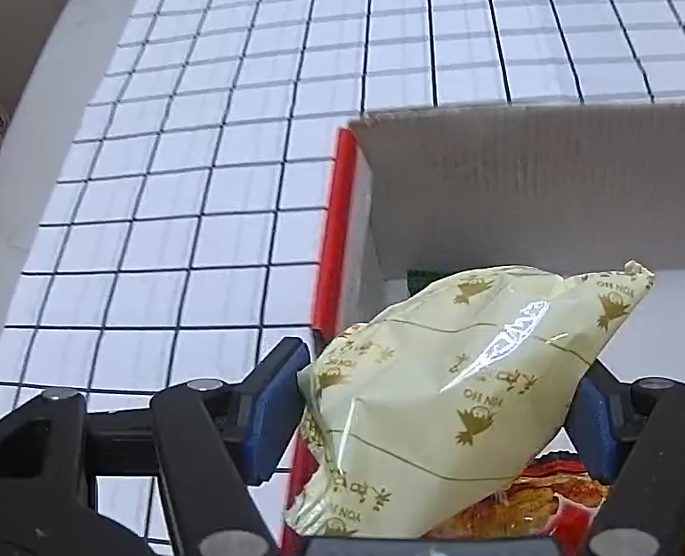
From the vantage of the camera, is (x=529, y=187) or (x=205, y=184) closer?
(x=529, y=187)

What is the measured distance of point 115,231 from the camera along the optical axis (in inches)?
15.87

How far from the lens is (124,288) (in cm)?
37.7

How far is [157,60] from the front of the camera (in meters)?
0.501

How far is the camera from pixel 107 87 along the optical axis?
49.3cm

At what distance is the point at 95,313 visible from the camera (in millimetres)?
370

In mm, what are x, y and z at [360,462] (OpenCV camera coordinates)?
(3, 33, 115)

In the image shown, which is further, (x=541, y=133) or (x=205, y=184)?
(x=205, y=184)

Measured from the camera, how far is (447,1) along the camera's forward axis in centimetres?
48.3

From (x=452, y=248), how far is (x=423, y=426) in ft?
0.686

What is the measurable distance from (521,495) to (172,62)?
0.419 metres

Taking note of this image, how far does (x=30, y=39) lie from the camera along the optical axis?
42.65 inches

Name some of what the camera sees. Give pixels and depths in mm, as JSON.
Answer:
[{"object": "pale yellow snack bag", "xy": [463, 399], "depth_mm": 115}, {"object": "white cardboard box", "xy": [651, 178], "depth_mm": 264}]

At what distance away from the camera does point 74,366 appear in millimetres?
352

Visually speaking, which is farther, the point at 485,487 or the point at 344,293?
the point at 344,293

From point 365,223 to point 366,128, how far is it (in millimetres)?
40

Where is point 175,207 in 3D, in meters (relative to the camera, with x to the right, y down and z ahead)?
(-0.105, -0.042, 0.406)

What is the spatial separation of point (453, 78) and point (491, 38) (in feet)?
0.173
